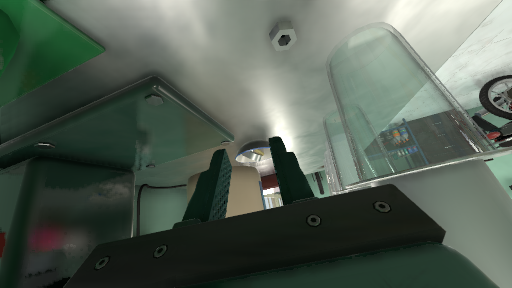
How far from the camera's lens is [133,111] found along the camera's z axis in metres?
0.16

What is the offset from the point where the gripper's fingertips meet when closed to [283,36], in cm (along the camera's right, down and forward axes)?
(2.6, -8.8, -1.8)

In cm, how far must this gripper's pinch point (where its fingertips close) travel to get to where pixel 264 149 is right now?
20.0

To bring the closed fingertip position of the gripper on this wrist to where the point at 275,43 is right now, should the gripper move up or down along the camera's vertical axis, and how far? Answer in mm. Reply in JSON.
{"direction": "up", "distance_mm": 79}

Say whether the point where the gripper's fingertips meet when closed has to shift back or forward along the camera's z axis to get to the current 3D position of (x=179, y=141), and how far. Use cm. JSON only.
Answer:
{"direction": "forward", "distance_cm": 8.1}

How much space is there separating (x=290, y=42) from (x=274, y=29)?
0.048ft

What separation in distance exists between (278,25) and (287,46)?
16 mm

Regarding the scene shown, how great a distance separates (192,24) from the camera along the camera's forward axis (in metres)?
0.11

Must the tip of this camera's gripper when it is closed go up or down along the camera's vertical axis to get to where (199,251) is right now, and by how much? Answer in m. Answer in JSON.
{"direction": "down", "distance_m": 0.025}

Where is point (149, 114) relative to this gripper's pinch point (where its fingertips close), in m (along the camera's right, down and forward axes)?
(-0.094, -0.035, 0.016)

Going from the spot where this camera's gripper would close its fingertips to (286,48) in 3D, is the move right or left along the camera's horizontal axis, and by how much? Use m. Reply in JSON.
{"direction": "right", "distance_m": 0.028}

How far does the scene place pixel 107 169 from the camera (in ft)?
0.82

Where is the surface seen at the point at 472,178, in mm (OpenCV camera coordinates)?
(112, 18, 94)

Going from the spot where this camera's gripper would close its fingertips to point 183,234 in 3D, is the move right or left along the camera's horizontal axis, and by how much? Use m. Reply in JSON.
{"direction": "left", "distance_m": 0.020}

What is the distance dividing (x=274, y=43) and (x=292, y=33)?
0.044ft

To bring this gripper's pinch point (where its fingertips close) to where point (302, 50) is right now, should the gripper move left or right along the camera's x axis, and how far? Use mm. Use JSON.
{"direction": "right", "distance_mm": 44}

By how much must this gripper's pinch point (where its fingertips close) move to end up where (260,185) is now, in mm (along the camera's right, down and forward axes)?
(17, 104, 334)

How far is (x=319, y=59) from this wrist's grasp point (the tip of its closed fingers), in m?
0.10

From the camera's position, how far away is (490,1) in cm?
14.0

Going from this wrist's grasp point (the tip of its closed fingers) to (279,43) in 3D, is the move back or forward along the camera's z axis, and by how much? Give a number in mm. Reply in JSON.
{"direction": "back", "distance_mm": 19}
